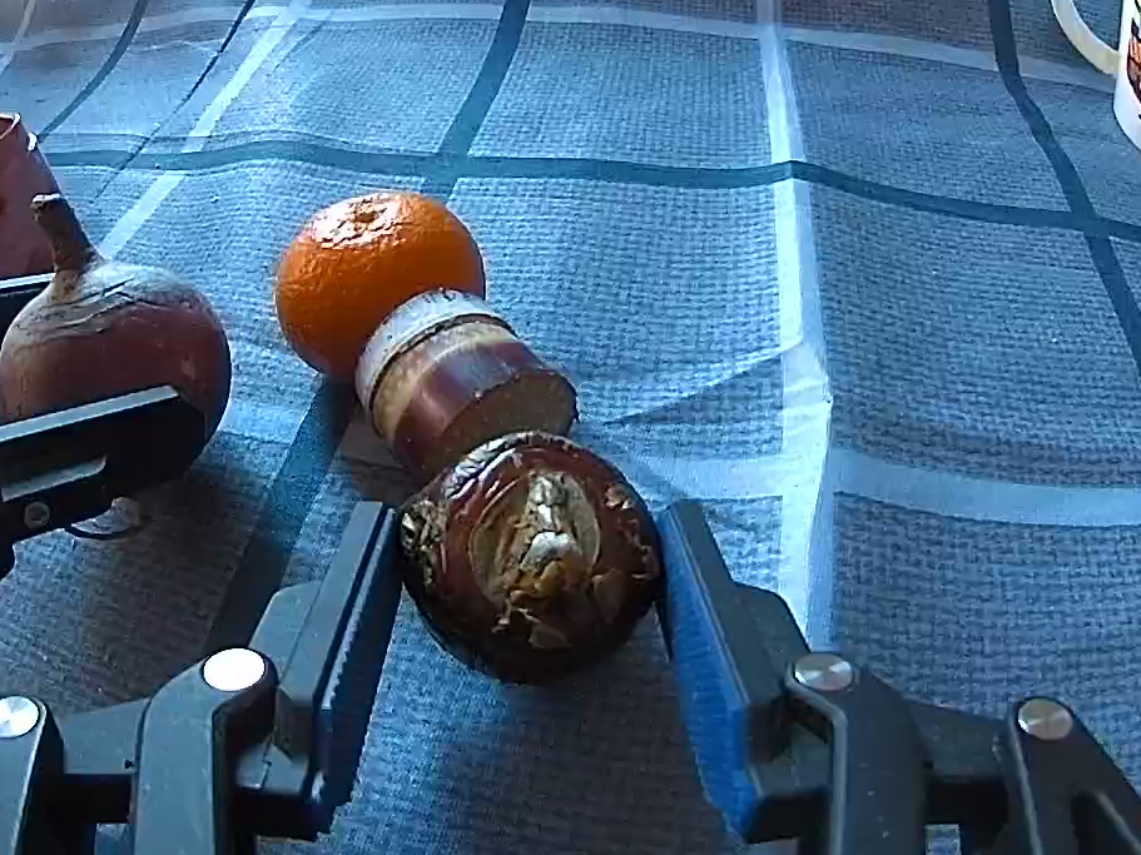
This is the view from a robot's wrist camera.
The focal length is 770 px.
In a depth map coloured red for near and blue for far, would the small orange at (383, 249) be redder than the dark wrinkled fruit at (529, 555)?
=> No
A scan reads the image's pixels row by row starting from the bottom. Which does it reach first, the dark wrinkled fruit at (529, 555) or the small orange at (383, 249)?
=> The dark wrinkled fruit
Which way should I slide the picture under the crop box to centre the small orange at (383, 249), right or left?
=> Right
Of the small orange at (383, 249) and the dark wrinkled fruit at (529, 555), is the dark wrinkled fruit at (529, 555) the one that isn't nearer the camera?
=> No
